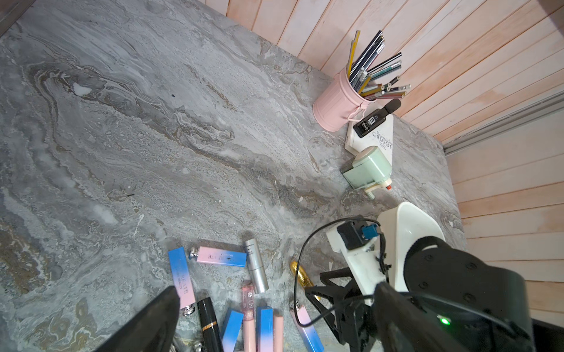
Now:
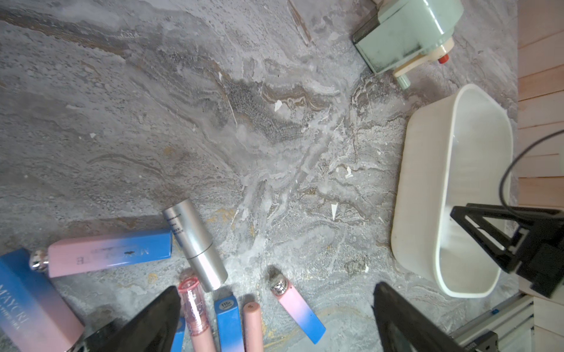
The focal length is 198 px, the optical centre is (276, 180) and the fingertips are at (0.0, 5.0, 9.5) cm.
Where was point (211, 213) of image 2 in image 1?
[262, 250]
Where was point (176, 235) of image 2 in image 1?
[248, 255]
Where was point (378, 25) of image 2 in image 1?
[352, 168]
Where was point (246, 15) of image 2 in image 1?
[289, 157]
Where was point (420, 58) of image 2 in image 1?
[376, 185]
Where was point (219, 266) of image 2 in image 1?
[265, 280]
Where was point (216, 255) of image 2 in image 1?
[263, 273]
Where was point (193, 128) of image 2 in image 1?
[260, 204]
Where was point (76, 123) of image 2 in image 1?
[215, 195]
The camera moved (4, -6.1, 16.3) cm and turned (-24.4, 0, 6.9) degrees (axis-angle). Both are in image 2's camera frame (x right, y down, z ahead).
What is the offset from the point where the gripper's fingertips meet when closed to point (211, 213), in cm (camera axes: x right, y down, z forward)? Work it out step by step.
Match in image 1: (262, 250)
Lens distortion: small
Corrected for the turn = (262, 250) rotated by (24.4, 0, -6.9) degrees = (266, 164)
Parallax in x = 266 - 211 = 55 px
Pixels from centre = 266 - 276 = -10 px
Depth = (focal length * move right - pixels from centre * move ahead) / parallax = (198 * 4 - (-10) * 16.3) / 55 = (792 - (-163)) / 55 = 955 / 55 = 17.4 cm
Right of the camera = (x - centre x) * depth / focal length = (211 - 276) * 17.4 / 198 = -5.7 cm
Down from the camera = (y - centre y) * depth / focal length = (213 - 180) * 17.4 / 198 = 2.9 cm
From the fingertips = (right, down, depth) - fingertips = (-5.7, 2.9, 17.4) - (0.0, 5.0, 9.5) = (-5.7, -2.1, 7.9) cm
Is that point where the fingertips would close? no
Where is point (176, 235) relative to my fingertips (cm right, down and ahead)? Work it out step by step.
Match in image 1: (248, 255)
Lens distortion: small
Corrected for the turn = (248, 255) rotated by (24.4, 0, -6.9) degrees = (254, 170)
Parallax in x = 254 - 176 = 78 px
Pixels from centre = 254 - 276 = -22 px
Depth = (focal length * move right - pixels from centre * move ahead) / parallax = (198 * 4 - (-22) * 16.3) / 78 = (792 - (-358.6)) / 78 = 1150.6 / 78 = 14.8 cm
Right of the camera: about -7.6 cm
Down from the camera: about 3.8 cm
From the fingertips = (right, down, depth) - fingertips = (-7.6, 3.8, 14.8) - (0.0, 5.0, 9.5) = (-7.6, -1.2, 5.3) cm
Is that point where the fingertips would close? no
